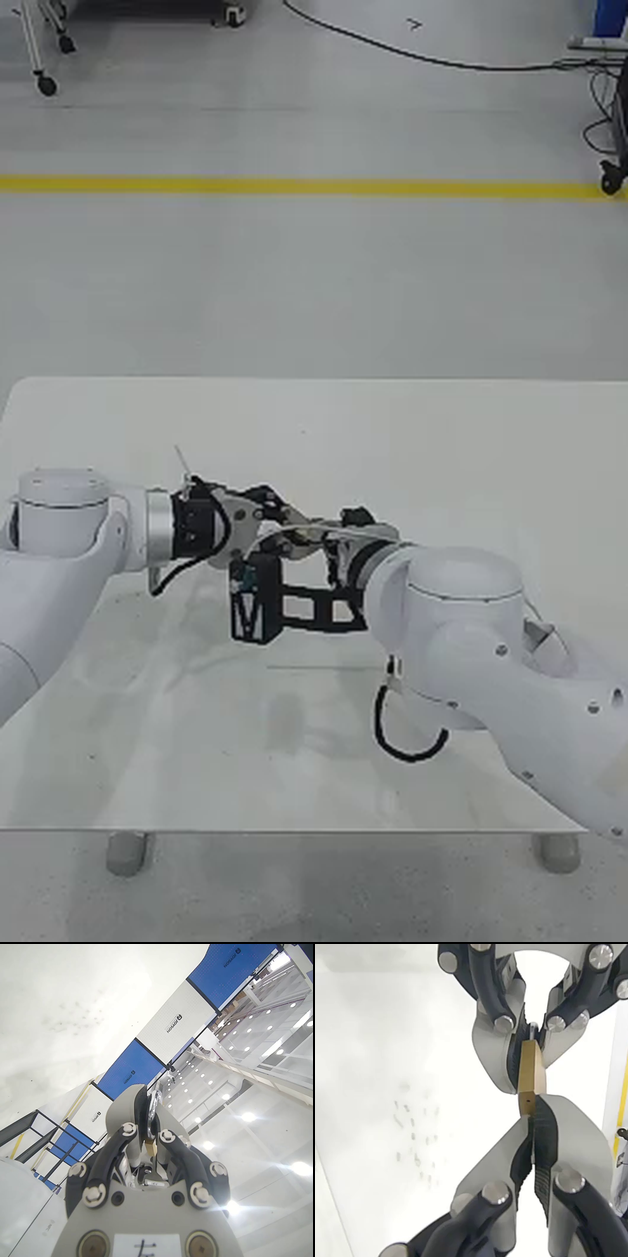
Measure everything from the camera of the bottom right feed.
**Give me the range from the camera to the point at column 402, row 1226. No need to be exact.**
Around 31 centimetres.

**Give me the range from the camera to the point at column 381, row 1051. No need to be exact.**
Around 25 centimetres.

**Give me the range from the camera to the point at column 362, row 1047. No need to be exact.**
Around 24 centimetres.

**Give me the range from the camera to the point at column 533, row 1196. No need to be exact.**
Around 43 centimetres.

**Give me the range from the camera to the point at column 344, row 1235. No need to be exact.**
Around 27 centimetres.

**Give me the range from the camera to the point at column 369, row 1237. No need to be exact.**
Around 29 centimetres.

